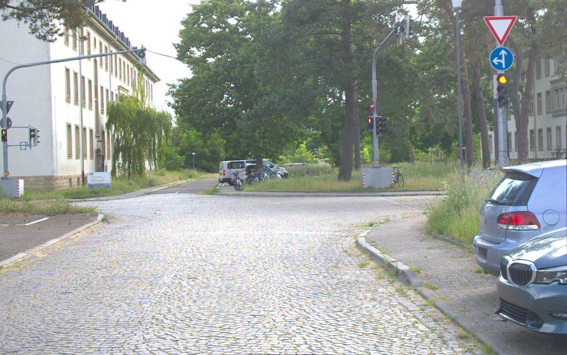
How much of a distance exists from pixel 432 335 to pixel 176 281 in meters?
4.94

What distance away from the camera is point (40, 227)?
84.5ft

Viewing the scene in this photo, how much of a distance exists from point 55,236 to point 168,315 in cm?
1312

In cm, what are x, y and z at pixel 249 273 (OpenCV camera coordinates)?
(-44, 137, 1404)

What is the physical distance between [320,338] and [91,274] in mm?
6349

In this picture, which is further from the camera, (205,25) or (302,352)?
(205,25)

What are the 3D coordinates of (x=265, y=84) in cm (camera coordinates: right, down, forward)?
(-103, -566, 6452)

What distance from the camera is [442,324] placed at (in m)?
9.83

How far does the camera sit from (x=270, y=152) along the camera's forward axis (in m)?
66.6

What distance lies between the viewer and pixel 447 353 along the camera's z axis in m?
8.42

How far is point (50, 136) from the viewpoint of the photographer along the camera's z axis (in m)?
57.9

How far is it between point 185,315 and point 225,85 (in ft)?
182

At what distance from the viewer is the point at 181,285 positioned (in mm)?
12786

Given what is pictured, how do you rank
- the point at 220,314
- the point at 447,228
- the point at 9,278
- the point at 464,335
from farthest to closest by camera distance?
the point at 447,228, the point at 9,278, the point at 220,314, the point at 464,335

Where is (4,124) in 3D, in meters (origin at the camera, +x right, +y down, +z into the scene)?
(-15.84, -2.78, 57.82)

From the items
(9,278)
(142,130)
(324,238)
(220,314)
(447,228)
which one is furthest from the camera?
(142,130)

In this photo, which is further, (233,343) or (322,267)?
(322,267)

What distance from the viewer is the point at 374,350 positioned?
841 centimetres

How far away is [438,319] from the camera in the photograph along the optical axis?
33.0 ft

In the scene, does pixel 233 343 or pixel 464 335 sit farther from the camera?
pixel 464 335

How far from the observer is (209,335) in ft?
29.6

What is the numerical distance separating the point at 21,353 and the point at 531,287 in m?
4.21

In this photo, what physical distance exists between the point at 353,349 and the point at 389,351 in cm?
30
